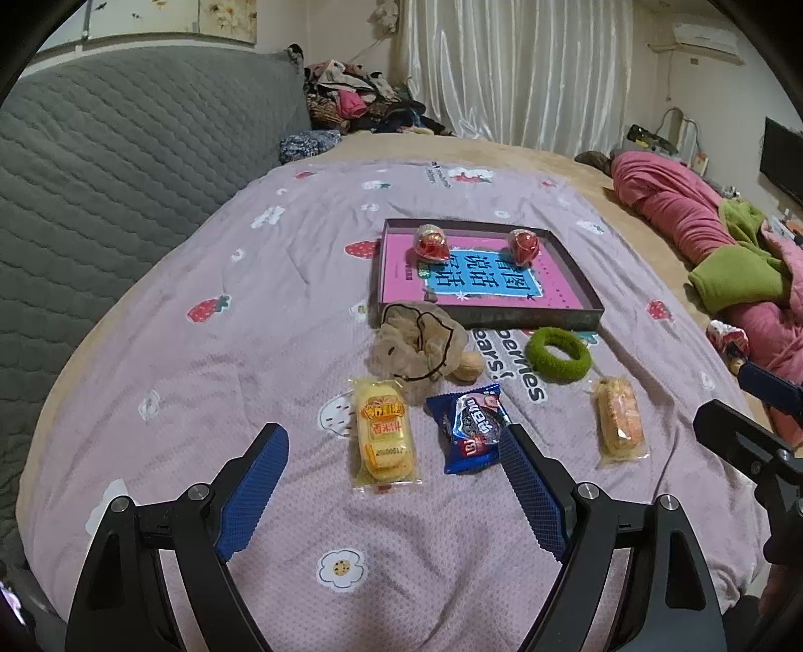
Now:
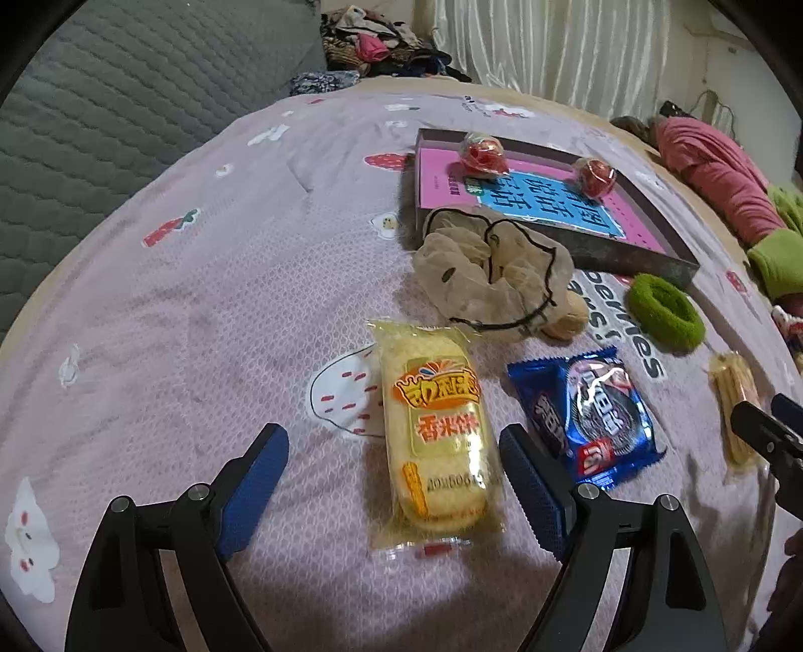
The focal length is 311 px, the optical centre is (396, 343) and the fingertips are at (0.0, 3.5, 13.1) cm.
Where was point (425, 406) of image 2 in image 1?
[376, 419]
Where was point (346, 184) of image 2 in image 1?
[332, 276]
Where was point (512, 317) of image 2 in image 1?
[423, 373]
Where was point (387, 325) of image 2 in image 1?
[359, 380]
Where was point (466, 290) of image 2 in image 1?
[401, 358]
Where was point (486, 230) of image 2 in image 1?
[417, 318]
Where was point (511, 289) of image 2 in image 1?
[425, 357]
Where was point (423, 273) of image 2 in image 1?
[379, 349]
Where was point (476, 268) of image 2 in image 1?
[407, 345]
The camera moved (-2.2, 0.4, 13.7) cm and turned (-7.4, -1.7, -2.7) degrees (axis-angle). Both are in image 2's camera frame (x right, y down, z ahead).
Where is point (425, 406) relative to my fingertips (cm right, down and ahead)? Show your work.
Same point in image 1: (376, 419)
Lens distortion: small
With the camera's turn undone = (376, 419) rotated by (7.4, 1.7, 2.7) degrees = (383, 377)
Shift in x = 383 − 425 = -42 px
Pixels from centre = 383 − 396 = -13 px
Depth = (focal length × move right − pixels from centre × move ahead) ÷ shift = (311 × (-2.2) − (-13) × 13.7) ÷ (-42) = (-684.2 − (-178.1)) ÷ (-42) = -506.1 ÷ (-42) = 12.1 cm
Right of the camera = (x − centre x) × depth ÷ focal length = (425 − 396) × 12.1 ÷ 311 = 1.1 cm
Down from the camera = (y − centre y) × depth ÷ focal length = (406 − 343) × 12.1 ÷ 311 = 2.5 cm
From the fingertips = (right, down, depth) − fingertips = (1.1, 2.5, 12.1) − (0.0, 3.5, 13.1) = (1.1, -1.0, -1.0) cm
Is that point where the fingertips would close? maybe
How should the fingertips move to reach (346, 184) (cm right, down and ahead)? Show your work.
Same point in image 1: (332, 276)
Lens distortion: too large to triangulate
Estimated depth ≈ 28.1 cm
Right of the camera ≈ -5.1 cm
Down from the camera ≈ -16.0 cm
From the fingertips = (right, down, depth) − fingertips = (-5.1, -16.0, 28.1) − (0.0, 3.5, 13.1) = (-5.1, -19.5, 15.0) cm
Is that point where the fingertips would close? no
